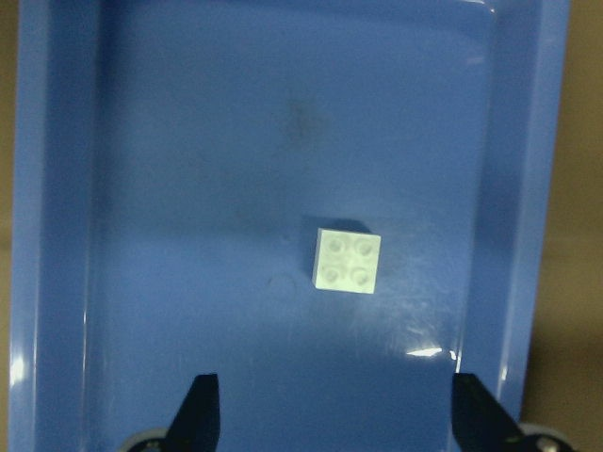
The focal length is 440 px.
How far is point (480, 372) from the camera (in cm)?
24.6
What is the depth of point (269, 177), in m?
0.246
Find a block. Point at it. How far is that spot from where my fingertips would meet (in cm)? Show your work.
Where the fingertips would meet: at (337, 384), depth ≈ 16.0 cm
Block: at (346, 259), depth ≈ 23.2 cm
Forward = object depth − fingertip depth = 23.2 − 16.0 = 7.2 cm
Right of the fingertips ≈ 1.0 cm
Down from the fingertips ≈ -4.1 cm
Total distance = √(forward² + right² + down²) = √(7.2² + 1.0² + (-4.1)²) = 8.3 cm
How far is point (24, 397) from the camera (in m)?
0.216
